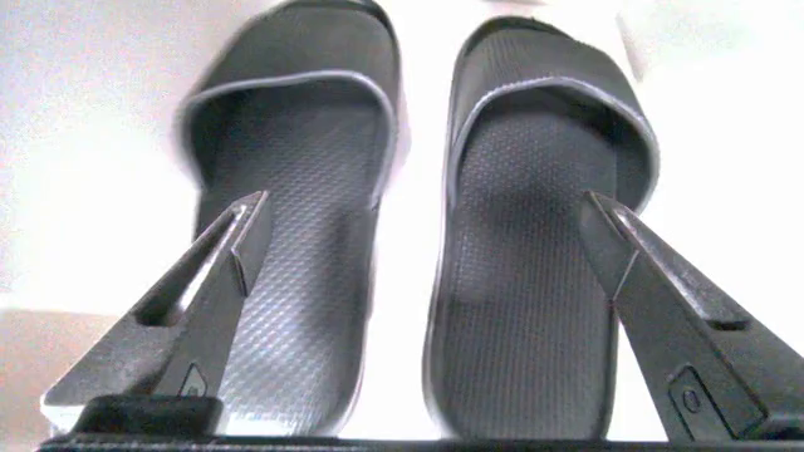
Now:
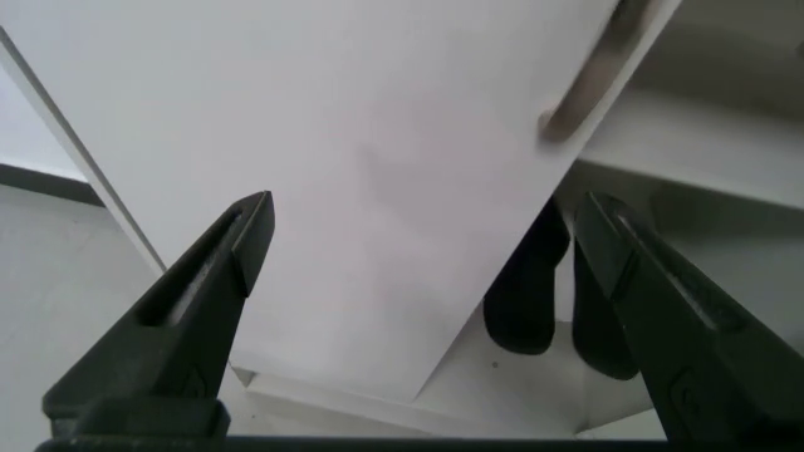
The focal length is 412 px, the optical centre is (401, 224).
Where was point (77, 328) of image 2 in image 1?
out of view
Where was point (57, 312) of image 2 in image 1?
out of view
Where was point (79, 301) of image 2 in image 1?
out of view
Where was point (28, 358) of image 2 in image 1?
out of view
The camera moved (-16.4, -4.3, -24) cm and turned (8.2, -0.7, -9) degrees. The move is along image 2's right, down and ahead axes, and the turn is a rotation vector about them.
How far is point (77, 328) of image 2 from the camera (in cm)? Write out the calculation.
Same point in image 1: out of view, so can't triangulate
Depth ≈ 65.0 cm
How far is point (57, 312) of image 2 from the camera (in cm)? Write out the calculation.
Same point in image 1: out of view, so can't triangulate
Depth ≈ 66.1 cm
